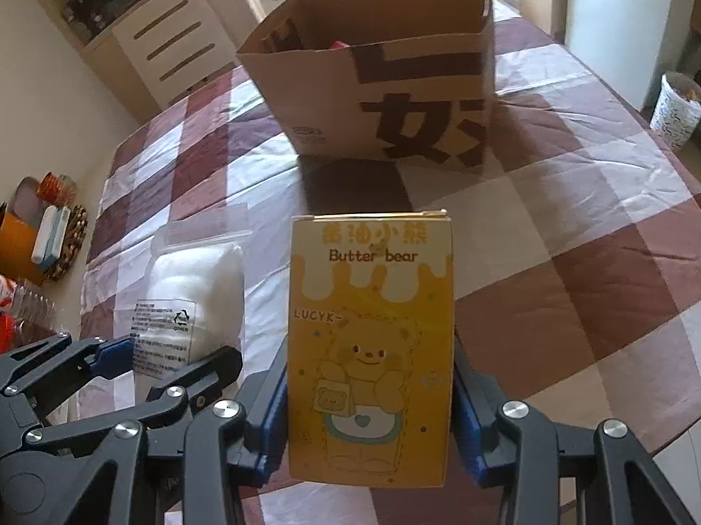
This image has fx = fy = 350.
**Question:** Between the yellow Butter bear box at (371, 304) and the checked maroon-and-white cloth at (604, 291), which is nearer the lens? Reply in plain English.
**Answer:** Closer: the yellow Butter bear box

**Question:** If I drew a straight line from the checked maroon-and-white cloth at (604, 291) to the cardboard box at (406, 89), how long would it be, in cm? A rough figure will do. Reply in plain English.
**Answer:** I'd say 25 centimetres.

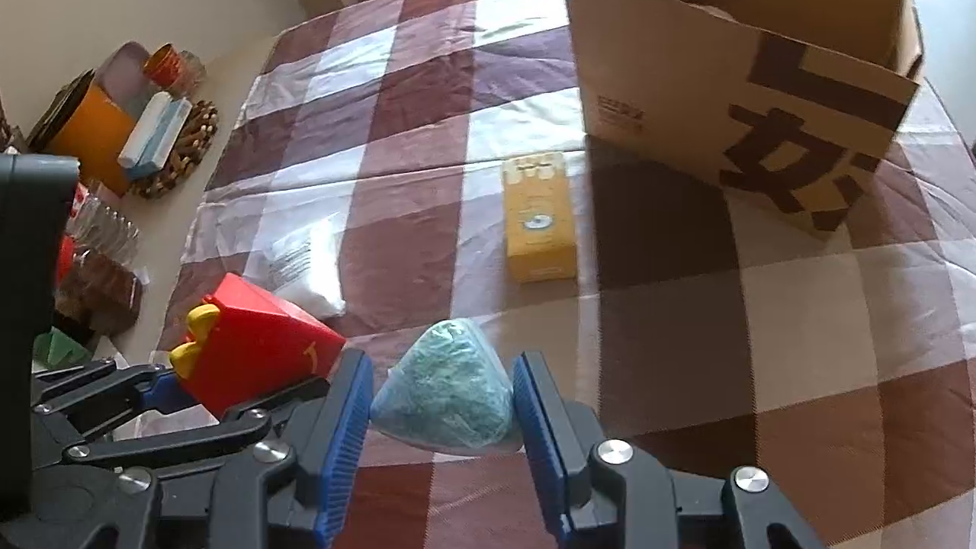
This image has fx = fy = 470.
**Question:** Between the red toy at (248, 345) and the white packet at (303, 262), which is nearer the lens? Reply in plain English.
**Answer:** Closer: the red toy

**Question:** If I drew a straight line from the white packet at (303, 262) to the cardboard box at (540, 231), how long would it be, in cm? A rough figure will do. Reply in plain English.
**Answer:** I'd say 19 centimetres.

